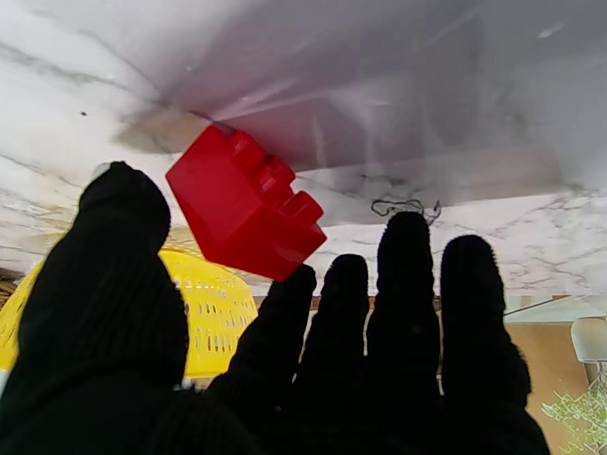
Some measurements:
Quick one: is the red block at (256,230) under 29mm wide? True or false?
False.
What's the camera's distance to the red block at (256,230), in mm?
90mm.
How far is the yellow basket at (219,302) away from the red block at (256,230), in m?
0.153m.
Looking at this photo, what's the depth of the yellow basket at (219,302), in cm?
22.9cm.
